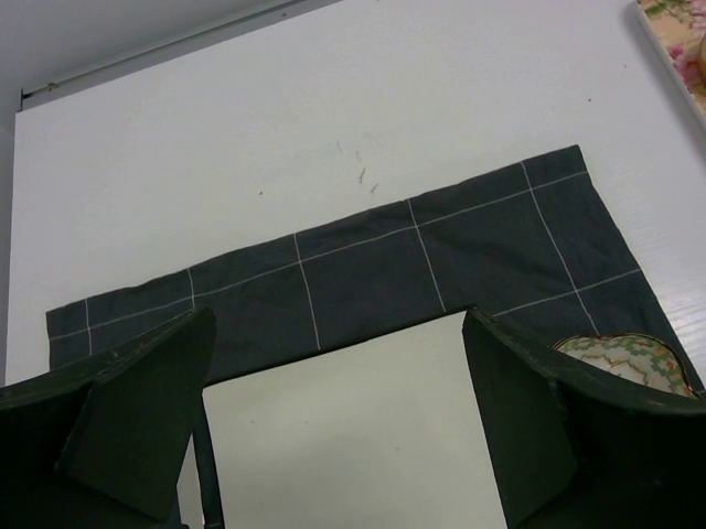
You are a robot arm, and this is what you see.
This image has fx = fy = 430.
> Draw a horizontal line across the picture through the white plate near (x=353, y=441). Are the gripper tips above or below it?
Above.
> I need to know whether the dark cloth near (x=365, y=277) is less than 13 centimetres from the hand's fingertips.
Nope.
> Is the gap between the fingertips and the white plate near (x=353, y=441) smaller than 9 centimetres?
Nope.
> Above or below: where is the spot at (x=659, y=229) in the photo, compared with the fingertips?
Above.
